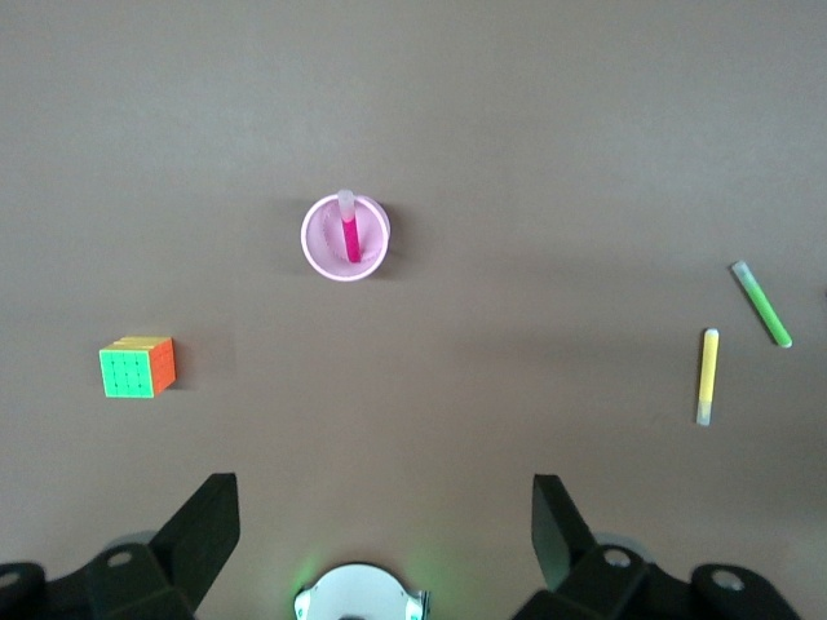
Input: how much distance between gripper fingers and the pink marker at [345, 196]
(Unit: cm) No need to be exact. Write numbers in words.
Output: thirty-nine centimetres
